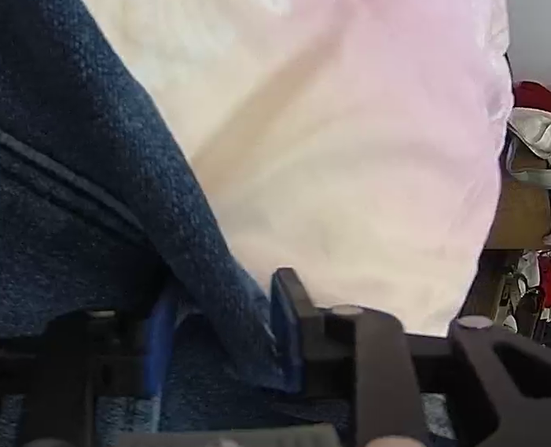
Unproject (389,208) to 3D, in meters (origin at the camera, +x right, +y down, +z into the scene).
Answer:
(0.053, -0.006, 0.272)

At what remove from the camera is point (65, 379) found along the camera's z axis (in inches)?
2.91

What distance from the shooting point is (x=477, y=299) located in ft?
6.127

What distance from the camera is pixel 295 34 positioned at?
243 mm

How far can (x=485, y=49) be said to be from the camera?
1.332 feet

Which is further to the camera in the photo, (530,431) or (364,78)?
(364,78)

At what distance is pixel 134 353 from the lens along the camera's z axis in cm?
9.1

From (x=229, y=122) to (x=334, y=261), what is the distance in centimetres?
7.3

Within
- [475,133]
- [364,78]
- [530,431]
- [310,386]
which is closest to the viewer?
[530,431]

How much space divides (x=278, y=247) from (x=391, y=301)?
0.243ft

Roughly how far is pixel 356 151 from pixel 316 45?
1.97 inches

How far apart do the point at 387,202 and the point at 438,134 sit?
0.209ft

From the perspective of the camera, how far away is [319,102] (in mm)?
248

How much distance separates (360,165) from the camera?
0.262m

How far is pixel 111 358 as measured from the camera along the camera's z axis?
0.290ft

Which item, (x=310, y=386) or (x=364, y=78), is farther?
(x=364, y=78)

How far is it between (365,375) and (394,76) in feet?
0.760

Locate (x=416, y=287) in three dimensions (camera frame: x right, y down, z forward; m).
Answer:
(0.069, 0.032, 0.284)

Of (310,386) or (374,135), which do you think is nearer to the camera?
(310,386)

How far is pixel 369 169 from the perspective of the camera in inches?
10.45

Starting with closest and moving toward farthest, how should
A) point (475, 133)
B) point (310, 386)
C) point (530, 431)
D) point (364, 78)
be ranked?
point (530, 431), point (310, 386), point (364, 78), point (475, 133)

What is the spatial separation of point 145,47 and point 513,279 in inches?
73.36

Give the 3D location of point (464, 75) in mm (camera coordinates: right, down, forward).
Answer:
(121, -89, 348)
